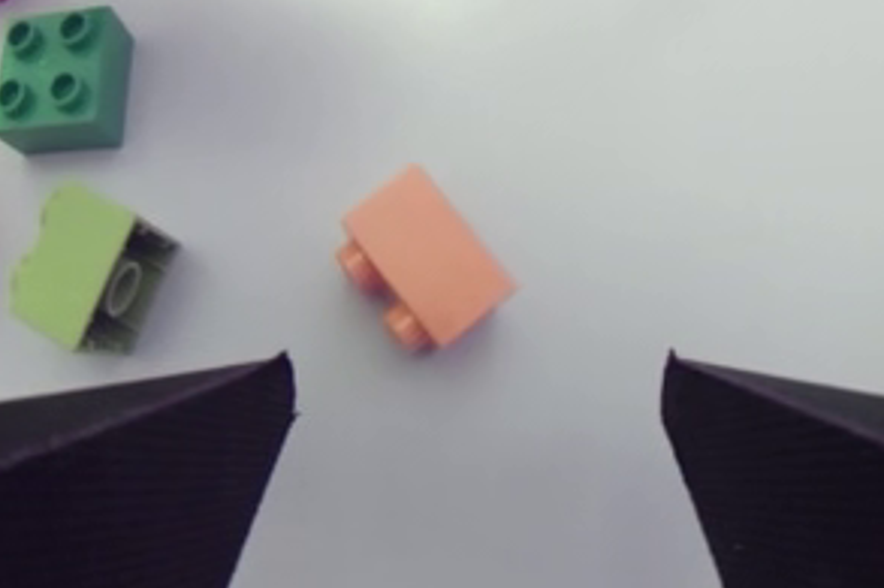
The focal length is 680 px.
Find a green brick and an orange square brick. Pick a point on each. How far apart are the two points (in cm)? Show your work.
Green brick: pixel (70, 49), depth ≈ 14.3 cm
Orange square brick: pixel (414, 257), depth ≈ 13.2 cm
Offset across the image ≈ 9.9 cm
Depth offset = 14.3 - 13.2 = 1.1 cm
Straight-line distance = √(offset across the image² + depth offset²) = √(9.9² + 1.1²) = 10.0 cm
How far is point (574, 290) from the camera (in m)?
0.163
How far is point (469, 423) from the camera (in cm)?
15.2
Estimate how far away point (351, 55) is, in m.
0.171
